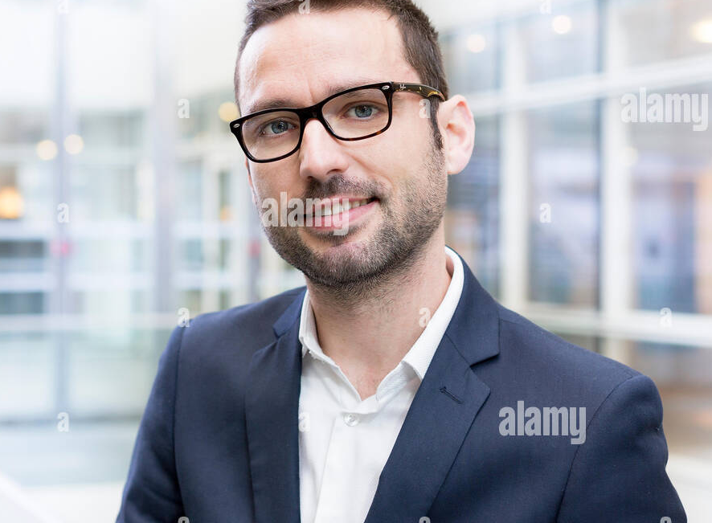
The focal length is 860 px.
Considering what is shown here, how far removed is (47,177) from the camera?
6.85 m

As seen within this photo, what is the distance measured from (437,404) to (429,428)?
0.11ft

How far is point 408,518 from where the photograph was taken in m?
1.09

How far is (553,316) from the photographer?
492cm

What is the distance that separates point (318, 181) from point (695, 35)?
156 inches

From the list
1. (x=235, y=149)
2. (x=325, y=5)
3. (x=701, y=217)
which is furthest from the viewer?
(x=235, y=149)

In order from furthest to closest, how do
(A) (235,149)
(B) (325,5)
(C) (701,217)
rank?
(A) (235,149), (C) (701,217), (B) (325,5)

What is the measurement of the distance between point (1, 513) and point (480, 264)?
3785 millimetres

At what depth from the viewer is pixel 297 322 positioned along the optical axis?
1.30 metres

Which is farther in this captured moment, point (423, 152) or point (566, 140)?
point (566, 140)

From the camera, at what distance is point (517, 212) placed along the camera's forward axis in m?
5.47

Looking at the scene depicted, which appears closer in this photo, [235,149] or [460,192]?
[460,192]

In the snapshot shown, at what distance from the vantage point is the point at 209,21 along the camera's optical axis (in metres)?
6.95

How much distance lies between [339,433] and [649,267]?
4057 mm

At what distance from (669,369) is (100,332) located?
379 cm

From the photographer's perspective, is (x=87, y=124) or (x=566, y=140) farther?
(x=87, y=124)

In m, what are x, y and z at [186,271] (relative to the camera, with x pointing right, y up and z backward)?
(-1.42, -0.09, -7.13)

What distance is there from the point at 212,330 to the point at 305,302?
0.55 feet

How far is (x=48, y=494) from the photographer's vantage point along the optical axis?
4.69 meters

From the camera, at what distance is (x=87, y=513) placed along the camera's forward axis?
168 inches

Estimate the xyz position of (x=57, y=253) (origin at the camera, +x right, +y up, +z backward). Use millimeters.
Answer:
(-2452, 65, -6901)

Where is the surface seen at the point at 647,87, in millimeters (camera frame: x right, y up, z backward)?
(1546, 929, -4644)

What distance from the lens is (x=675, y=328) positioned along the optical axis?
15.4 feet
